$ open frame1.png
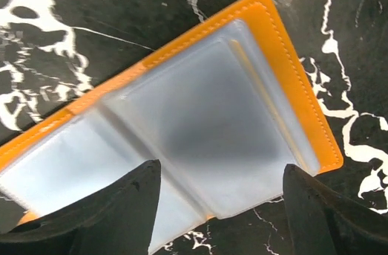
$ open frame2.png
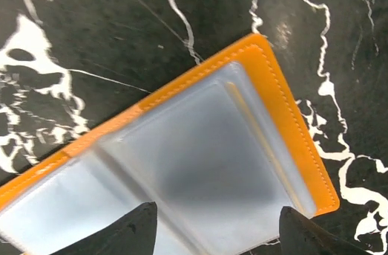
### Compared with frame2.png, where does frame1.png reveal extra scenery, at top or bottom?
bottom

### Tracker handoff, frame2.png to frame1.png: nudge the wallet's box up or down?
up

